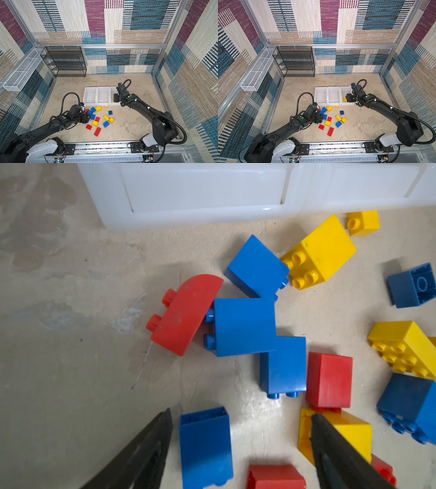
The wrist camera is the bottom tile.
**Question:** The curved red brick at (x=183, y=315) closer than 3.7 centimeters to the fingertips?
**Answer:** no

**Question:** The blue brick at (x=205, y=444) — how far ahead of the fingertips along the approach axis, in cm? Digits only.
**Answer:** 1.1

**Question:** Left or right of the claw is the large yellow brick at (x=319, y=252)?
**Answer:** right

